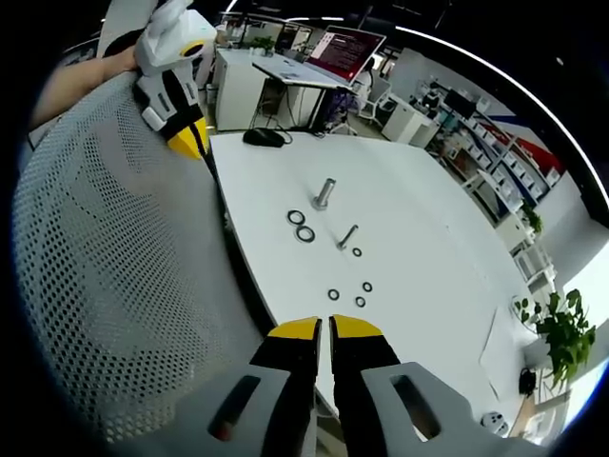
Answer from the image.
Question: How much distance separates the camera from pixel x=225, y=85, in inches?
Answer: About 58.4 inches.

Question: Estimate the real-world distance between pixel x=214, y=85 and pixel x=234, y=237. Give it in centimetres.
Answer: Approximately 296.4 centimetres.

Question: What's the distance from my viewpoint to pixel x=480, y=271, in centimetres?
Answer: 48.6 centimetres or so.

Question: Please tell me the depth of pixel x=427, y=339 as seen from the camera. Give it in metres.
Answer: Its depth is about 0.289 metres.

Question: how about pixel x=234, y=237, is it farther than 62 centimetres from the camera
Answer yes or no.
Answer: no

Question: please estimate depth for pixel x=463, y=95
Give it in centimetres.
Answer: That's 329.3 centimetres.

